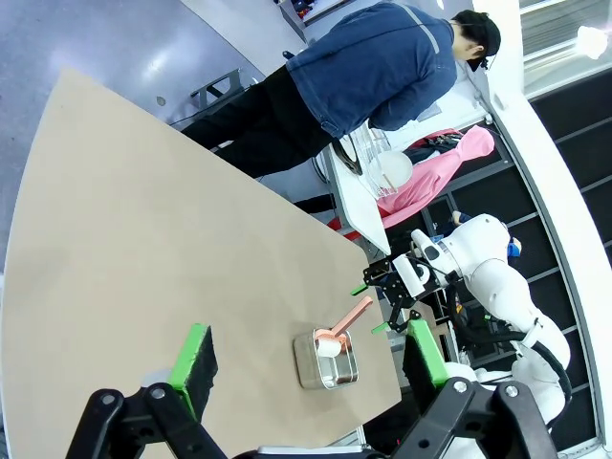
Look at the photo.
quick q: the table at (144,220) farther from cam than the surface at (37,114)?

no

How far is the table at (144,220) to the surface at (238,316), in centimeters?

22.0 centimeters

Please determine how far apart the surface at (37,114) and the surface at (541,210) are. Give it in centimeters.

467.4 centimeters

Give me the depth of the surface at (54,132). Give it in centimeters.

35.0 centimeters

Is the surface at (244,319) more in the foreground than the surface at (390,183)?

yes

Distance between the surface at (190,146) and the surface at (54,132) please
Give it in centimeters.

28.0 centimeters

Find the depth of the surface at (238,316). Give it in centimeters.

55.7 centimeters

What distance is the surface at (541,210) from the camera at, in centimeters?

354.2 centimeters

